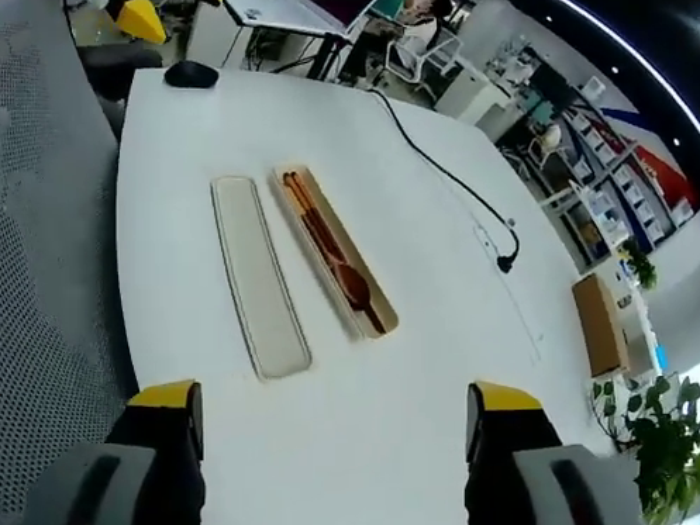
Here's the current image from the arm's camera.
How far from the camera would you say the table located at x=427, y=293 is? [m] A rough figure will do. 0.40 metres
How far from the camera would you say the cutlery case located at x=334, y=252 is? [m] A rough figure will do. 0.34 metres
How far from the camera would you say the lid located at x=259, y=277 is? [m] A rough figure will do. 0.29 metres
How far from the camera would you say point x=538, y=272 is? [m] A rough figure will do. 0.63 metres
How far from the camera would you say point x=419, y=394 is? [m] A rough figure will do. 0.31 metres
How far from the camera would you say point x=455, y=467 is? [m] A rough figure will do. 0.28 metres
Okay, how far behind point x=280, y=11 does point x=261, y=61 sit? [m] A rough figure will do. 1.60 metres
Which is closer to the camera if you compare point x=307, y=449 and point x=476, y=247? Point x=307, y=449
